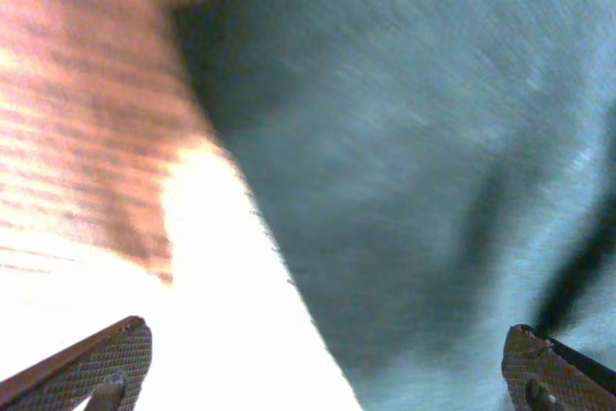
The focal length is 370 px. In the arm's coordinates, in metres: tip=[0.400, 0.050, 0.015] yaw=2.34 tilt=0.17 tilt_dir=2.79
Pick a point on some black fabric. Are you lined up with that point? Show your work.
Black fabric: pixel (386, 98)
Spot straight below the gripper: (314, 281)
Offset right in the picture ≈ 0.020 m
Offset up in the picture ≈ 0.057 m
Picture right, in the arm's axes = (cos(yaw), sin(yaw)) = (cos(2.34), sin(2.34)) = (-0.696, 0.718)
Picture up, in the arm's axes = (-sin(yaw), cos(yaw)) = (-0.718, -0.696)
Move = offset right × picture right + offset up × picture up = 0.020 × (-0.696, 0.718) + 0.057 × (-0.718, -0.696) = (-0.055, -0.025) m
Target = tip + move = (0.400, 0.050) + (-0.055, -0.025) = (0.345, 0.025) m
Distance to move = √((-0.055)² + (-0.025)²) = 0.060 m
Lined up (within 0.02 m)? 0.060 ≥ 0.02, so no
